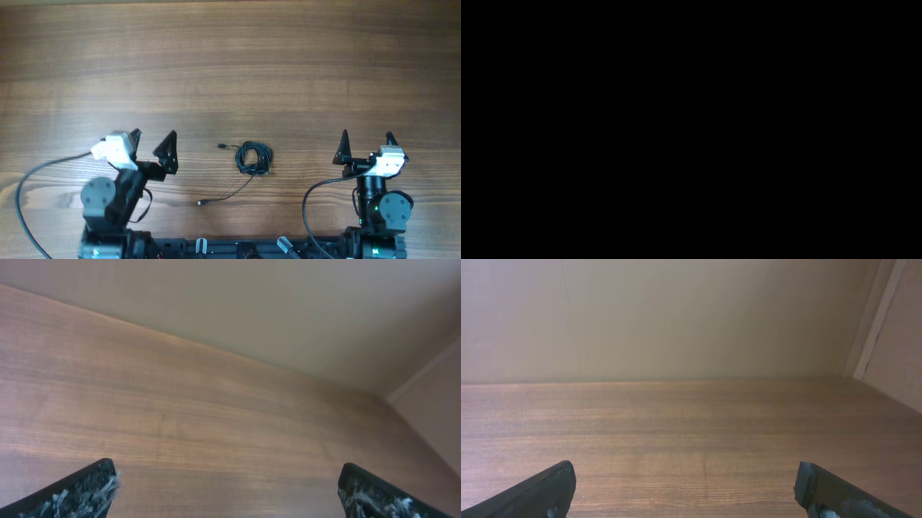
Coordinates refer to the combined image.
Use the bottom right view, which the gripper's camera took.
Operator: Please report the distance between the lens and pixel (x=601, y=421). (Unit: cm) Format: JSON
Robot: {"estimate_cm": 45}
Operator: I'm wondering how far pixel (x=567, y=294) is from the beige wall seen at (x=677, y=317). (Unit: cm) Format: JSON
Robot: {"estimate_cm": 26}
Operator: Let me know the depth of pixel (x=819, y=425). (Unit: cm) Format: JSON
Robot: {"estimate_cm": 45}
Operator: How far away does the beige wall seen at (x=677, y=317) sit from the point where this was shot in cm? Format: JSON
Robot: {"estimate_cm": 57}
Operator: How far from the camera would you say pixel (x=586, y=385) is in cm? Format: JSON
Robot: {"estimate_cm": 60}
